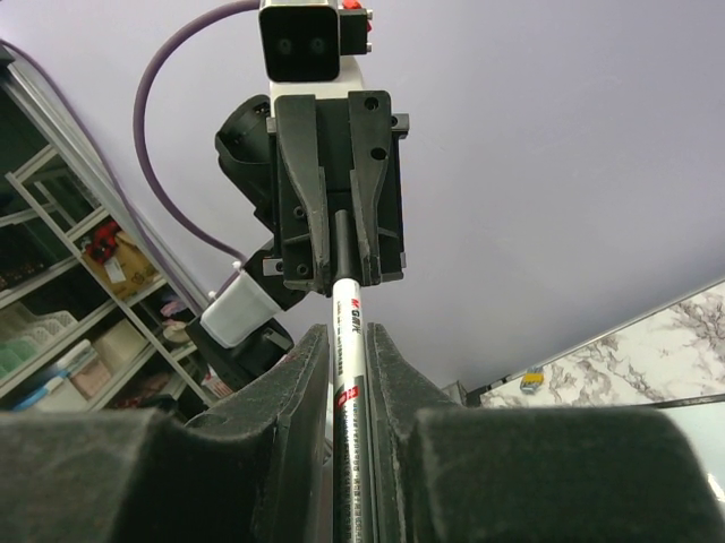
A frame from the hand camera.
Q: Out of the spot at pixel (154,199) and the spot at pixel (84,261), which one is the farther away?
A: The spot at pixel (84,261)
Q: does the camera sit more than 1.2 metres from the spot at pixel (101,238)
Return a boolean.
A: True
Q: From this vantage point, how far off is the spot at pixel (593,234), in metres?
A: 0.710 metres
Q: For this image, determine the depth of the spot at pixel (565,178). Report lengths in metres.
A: 0.680 metres
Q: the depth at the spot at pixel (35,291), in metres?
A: 2.035 metres
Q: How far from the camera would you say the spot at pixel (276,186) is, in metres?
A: 0.249 metres
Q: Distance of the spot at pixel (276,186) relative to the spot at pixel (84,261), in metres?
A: 2.215 metres
